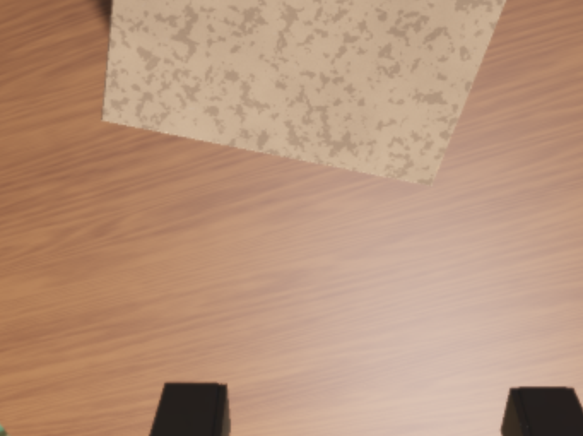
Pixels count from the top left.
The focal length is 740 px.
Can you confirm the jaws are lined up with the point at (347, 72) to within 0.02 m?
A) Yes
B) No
B) No

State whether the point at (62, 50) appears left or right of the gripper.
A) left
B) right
A) left

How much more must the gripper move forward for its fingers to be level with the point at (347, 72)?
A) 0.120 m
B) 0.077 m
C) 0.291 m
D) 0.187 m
D) 0.187 m

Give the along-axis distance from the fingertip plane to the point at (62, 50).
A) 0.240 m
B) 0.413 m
A) 0.240 m

